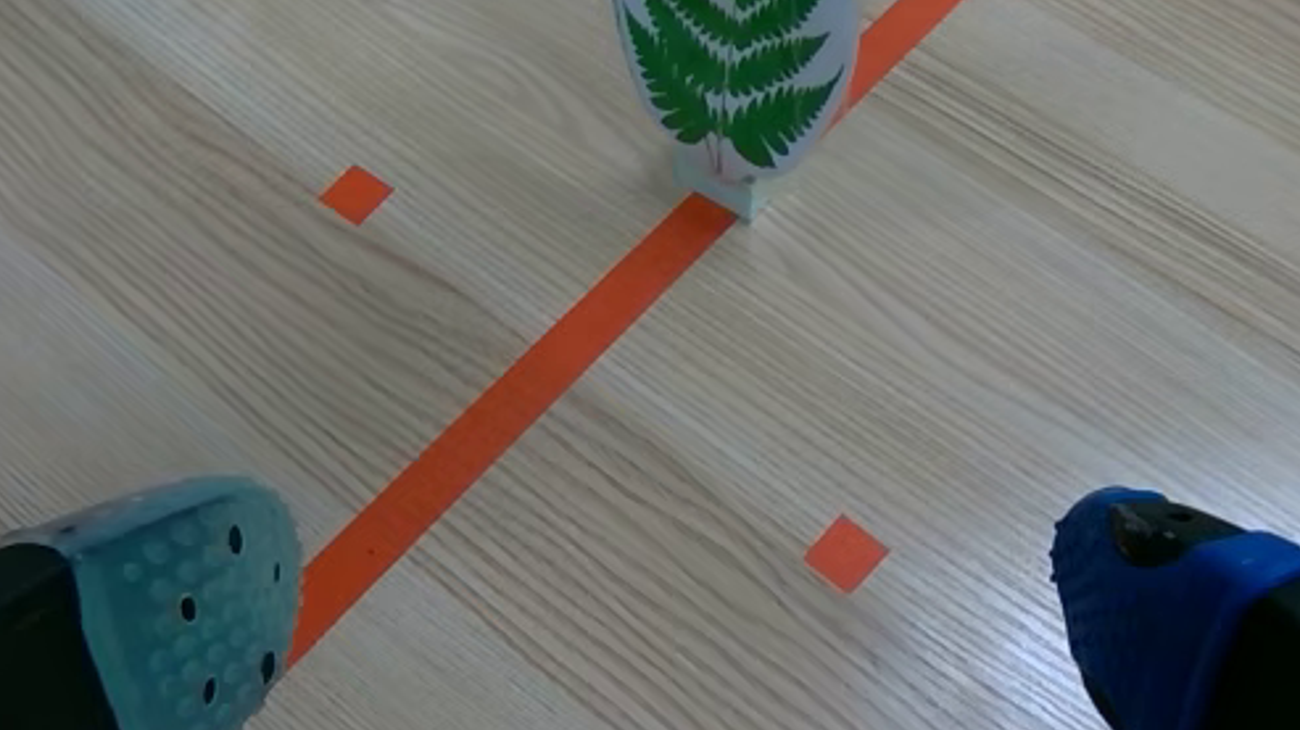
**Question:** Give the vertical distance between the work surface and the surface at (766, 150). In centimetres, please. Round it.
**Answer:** 4 centimetres.

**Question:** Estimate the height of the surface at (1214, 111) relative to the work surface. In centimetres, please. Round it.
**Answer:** 0 centimetres.

